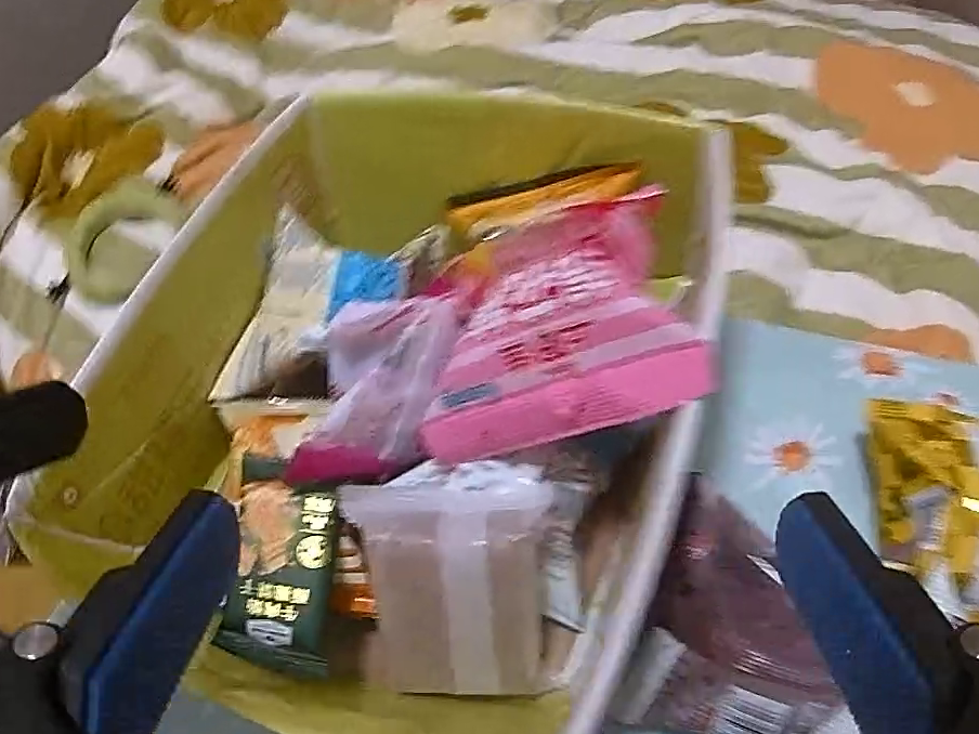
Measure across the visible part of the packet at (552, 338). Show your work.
Real span ~ 8.8 cm
Edges: (524, 226), (577, 434)
Span in the image = sqrt((577 - 524)**2 + (434 - 226)**2) = 215 px
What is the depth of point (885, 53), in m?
0.802
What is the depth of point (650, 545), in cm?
18.8
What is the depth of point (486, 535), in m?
0.249
